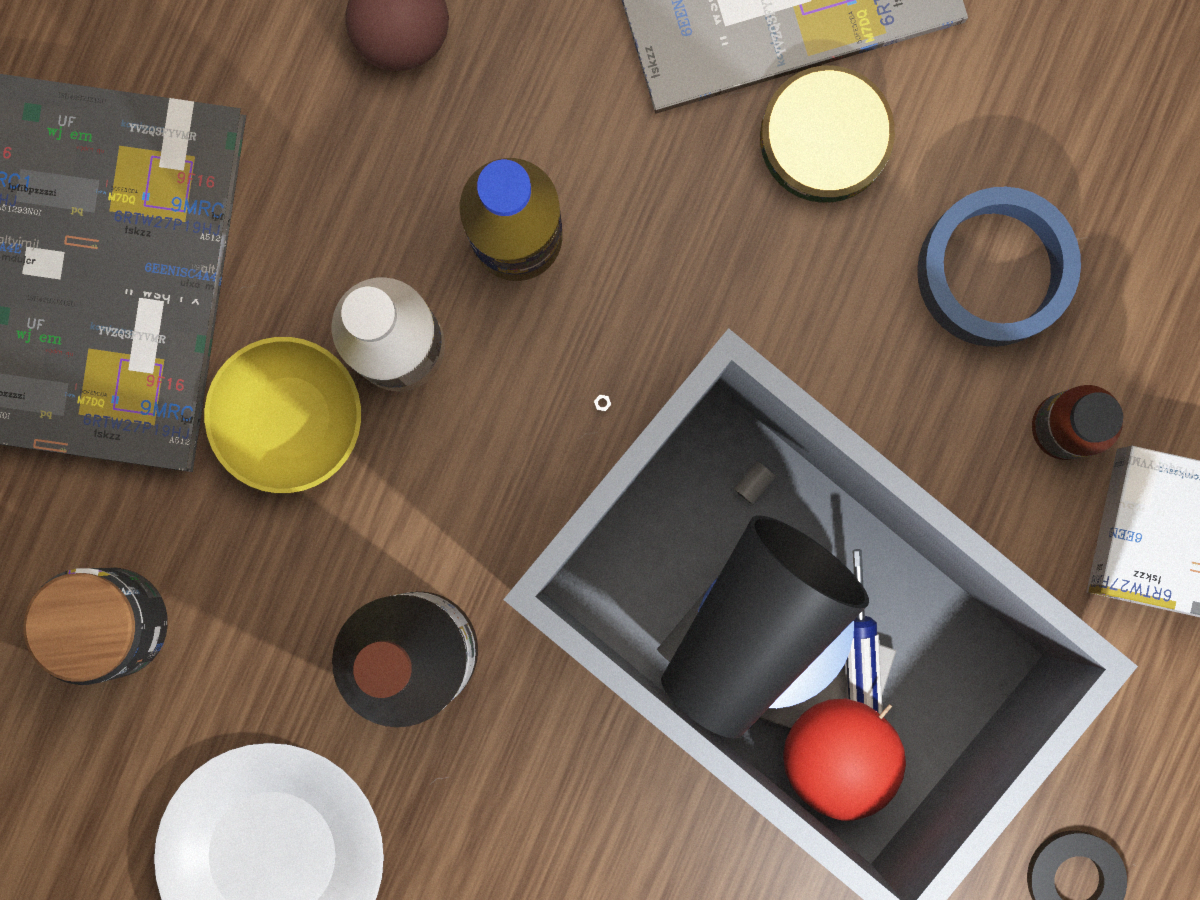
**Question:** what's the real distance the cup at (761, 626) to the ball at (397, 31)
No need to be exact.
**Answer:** 0.5 m

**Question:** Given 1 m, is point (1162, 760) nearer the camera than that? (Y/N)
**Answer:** N

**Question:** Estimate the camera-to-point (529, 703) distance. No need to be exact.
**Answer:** 1.7 m

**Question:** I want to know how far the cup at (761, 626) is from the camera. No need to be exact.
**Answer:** 1.5 m

